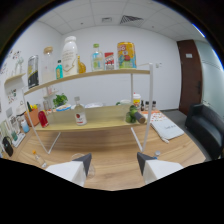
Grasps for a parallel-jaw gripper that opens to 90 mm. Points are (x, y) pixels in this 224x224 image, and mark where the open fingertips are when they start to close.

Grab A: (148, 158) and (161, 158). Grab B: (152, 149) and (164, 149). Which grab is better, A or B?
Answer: A

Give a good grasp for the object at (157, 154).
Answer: [[149, 156], [160, 160]]

